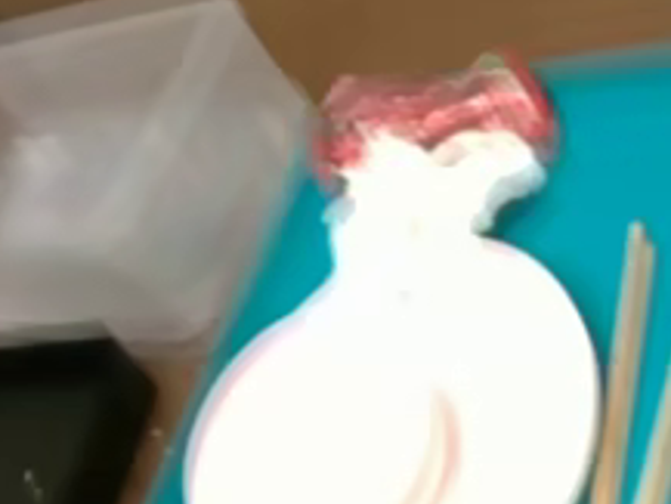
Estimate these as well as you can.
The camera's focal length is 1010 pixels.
(1) Taking depth into account, what's the distance between the spot at column 403, row 431 and pixel column 585, row 422?
Solution: roughly 87 mm
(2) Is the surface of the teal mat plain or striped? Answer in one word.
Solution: Plain
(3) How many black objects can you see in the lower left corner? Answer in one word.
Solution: One
(4) Guess how far the spot at column 403, row 431 is from the lens.
Solution: roughly 441 mm
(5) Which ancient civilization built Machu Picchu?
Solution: Machu Picchu was built by the Inca civilization.
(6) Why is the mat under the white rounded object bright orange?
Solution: The mat isn't orange; it's teal blue.
